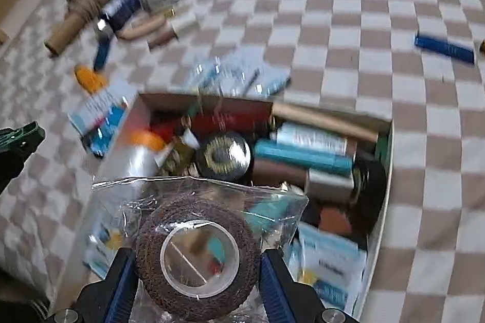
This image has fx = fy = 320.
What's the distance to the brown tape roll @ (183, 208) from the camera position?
about 12.1 centimetres
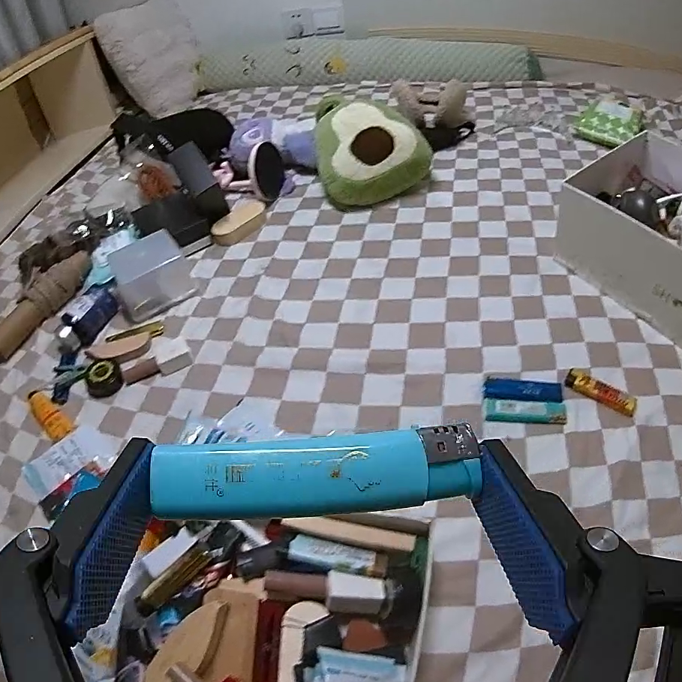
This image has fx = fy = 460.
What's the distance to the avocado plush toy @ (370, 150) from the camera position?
about 63.2 centimetres
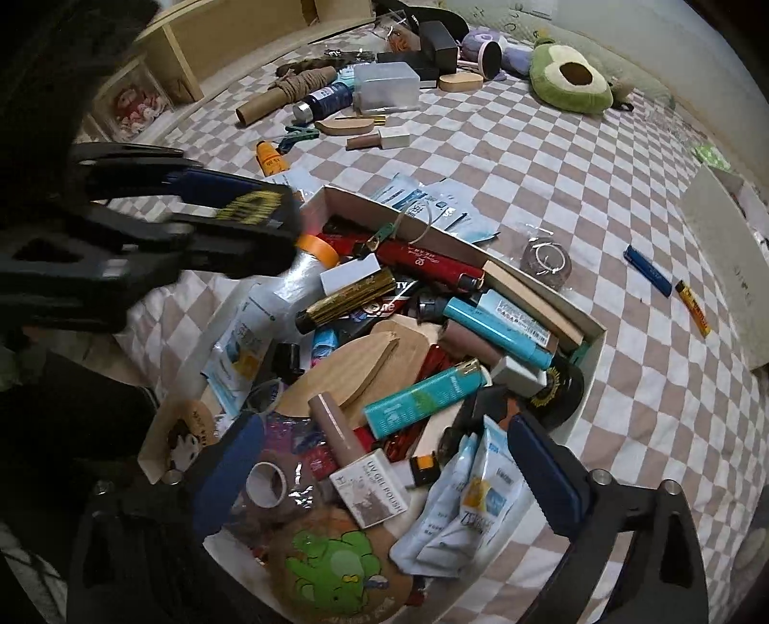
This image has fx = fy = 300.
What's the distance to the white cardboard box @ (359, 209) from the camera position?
about 24.5 centimetres
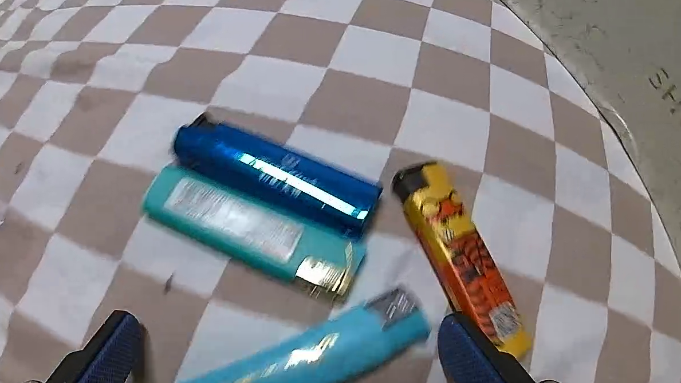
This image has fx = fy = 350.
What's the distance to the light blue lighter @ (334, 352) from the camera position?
about 9.9 centimetres
